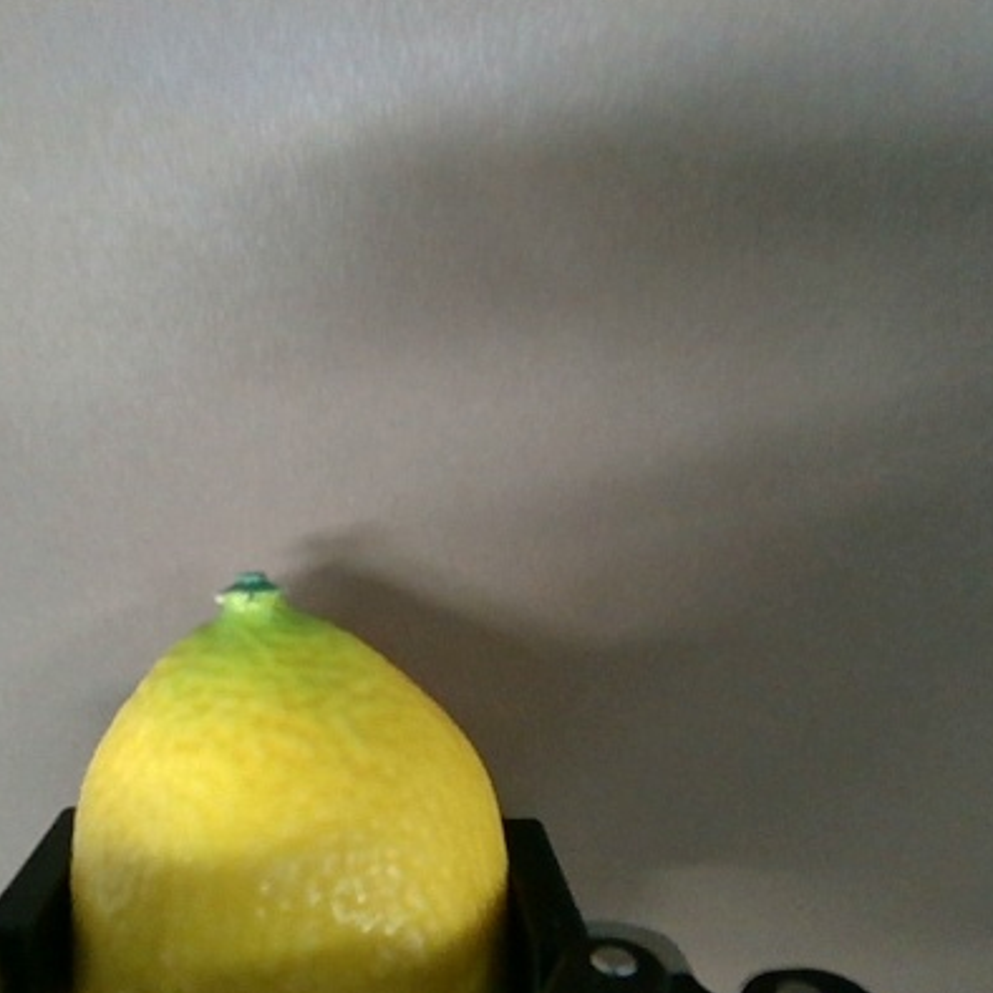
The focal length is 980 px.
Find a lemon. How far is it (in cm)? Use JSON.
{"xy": [291, 860], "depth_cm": 11.8}
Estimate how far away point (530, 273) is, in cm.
13.8
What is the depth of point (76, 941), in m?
0.128
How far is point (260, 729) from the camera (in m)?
0.126
